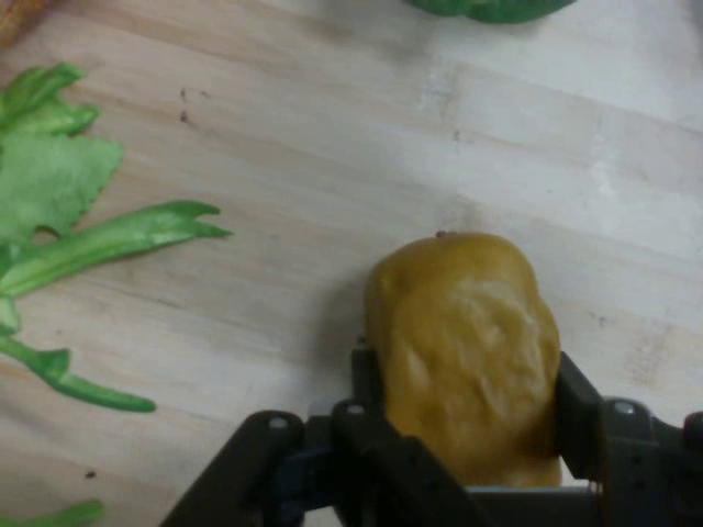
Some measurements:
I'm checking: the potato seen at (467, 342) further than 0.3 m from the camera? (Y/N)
N.
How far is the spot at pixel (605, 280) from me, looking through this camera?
Approximately 0.233 m.
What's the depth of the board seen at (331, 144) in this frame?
Approximately 0.230 m.
